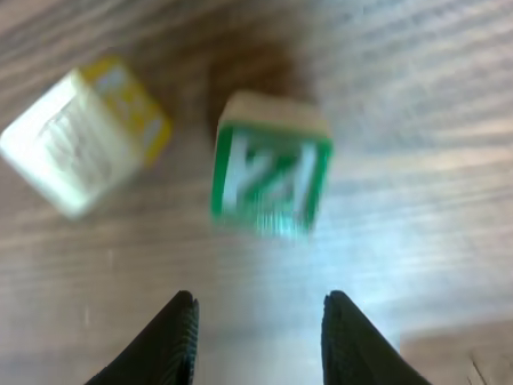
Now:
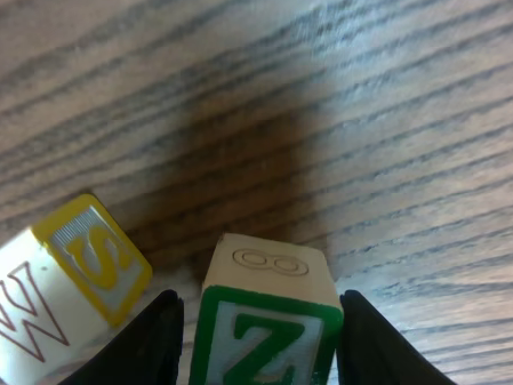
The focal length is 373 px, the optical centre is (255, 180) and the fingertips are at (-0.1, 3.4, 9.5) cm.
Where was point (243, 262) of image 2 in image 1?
[252, 106]
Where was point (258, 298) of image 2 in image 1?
[265, 128]
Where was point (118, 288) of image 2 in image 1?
[146, 135]
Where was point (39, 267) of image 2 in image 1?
[86, 103]
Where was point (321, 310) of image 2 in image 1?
[316, 139]
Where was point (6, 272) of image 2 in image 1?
[61, 106]
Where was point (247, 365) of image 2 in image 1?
[256, 182]
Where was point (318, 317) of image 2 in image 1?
[313, 144]
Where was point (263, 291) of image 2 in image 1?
[269, 123]
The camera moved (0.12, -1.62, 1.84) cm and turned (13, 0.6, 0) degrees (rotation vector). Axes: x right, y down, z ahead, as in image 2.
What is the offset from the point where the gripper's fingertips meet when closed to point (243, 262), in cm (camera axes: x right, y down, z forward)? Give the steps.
Match in image 1: (252, 106)
Lens distortion: small
Without the rotation = (252, 106) rotated by (-13, -0.6, 0) degrees = (248, 192)
Disparity in y = 192 - 262 = -70 px
Pixels from centre = 192 - 180 = 12 px
Depth = (focal length · move down - pixels from centre · move ahead) / disparity = (373 · (-1.62) - 12 · 1.84) / (-70) = (-604.26 - 22.08) / (-70) = -626.34 / (-70) = 8.9 cm
Right of the camera = (x - centre x) · depth / focal length = (243 - 255) · 8.9 / 373 = -0.3 cm
Down from the camera = (y - centre y) · depth / focal length = (262 - 180) · 8.9 / 373 = 2.0 cm
Offset = (right, down, depth) - fingertips = (-0.3, 2.0, 8.9) - (-0.1, 3.4, 9.5) = (-0.2, -1.4, -0.6) cm
Between the fingers? maybe
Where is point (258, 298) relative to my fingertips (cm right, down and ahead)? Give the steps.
Match in image 1: (265, 128)
Lens distortion: small
Without the rotation = (265, 128) rotated by (-13, -0.6, 0) degrees = (261, 213)
Disparity in y = 213 - 298 = -85 px
Pixels from centre = 213 - 180 = 33 px
Depth = (focal length · move down - pixels from centre · move ahead) / disparity = (373 · (-1.62) - 33 · 1.84) / (-85) = (-604.26 - 60.72) / (-85) = -664.98 / (-85) = 7.8 cm
Right of the camera = (x - centre x) · depth / focal length = (258 - 255) · 7.8 / 373 = 0.1 cm
Down from the camera = (y - centre y) · depth / focal length = (298 - 180) · 7.8 / 373 = 2.5 cm
Offset = (right, down, depth) - fingertips = (0.1, 2.5, 7.8) - (-0.1, 3.4, 9.5) = (0.2, -0.9, -1.7) cm
Between the fingers? maybe
